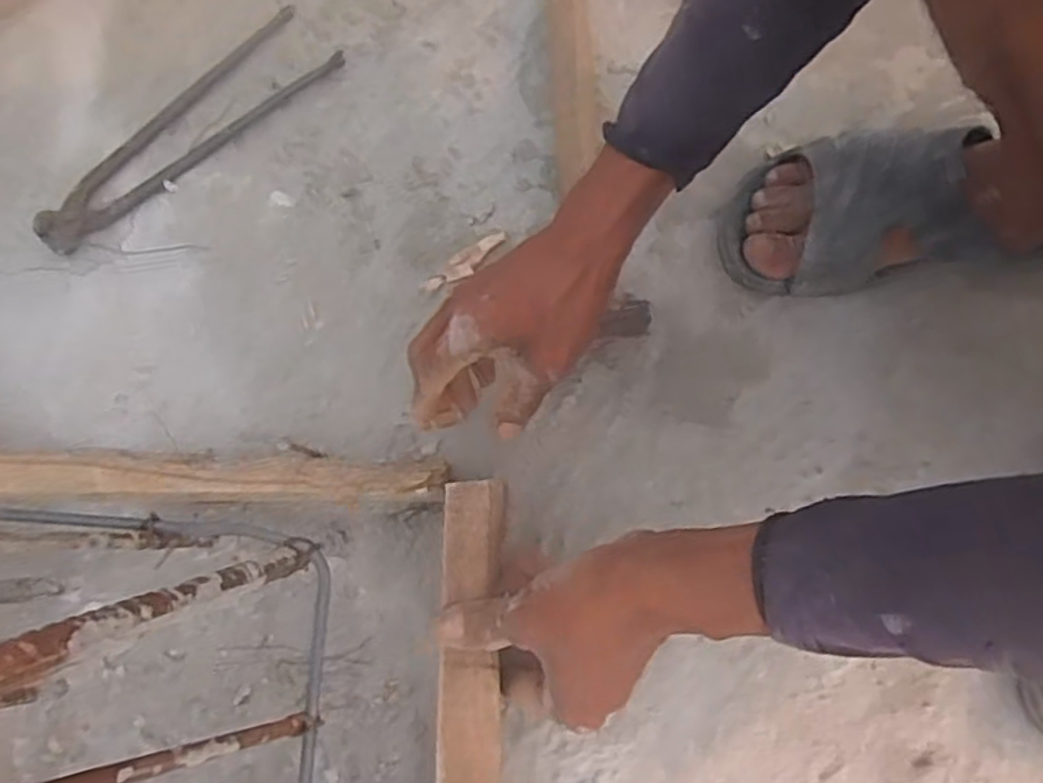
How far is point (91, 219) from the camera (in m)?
0.570
